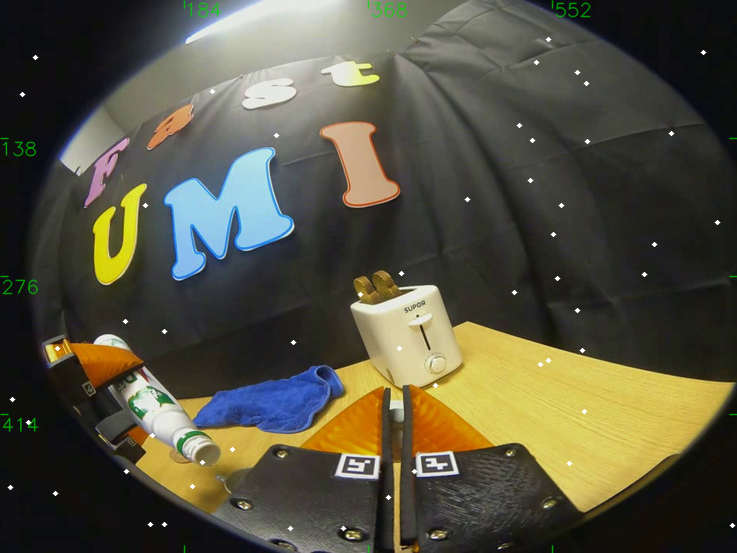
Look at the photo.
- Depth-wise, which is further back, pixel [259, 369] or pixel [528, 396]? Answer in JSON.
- {"value": "pixel [259, 369]"}
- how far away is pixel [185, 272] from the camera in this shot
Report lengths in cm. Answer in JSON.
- {"value_cm": 51.2}
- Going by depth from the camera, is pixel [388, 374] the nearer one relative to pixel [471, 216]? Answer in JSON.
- {"value": true}
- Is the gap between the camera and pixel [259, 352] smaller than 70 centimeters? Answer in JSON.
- {"value": true}
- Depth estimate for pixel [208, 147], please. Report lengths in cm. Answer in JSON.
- {"value_cm": 55.2}
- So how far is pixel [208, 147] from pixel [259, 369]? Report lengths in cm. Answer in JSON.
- {"value_cm": 77.6}
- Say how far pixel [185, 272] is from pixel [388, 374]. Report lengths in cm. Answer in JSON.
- {"value_cm": 57.1}
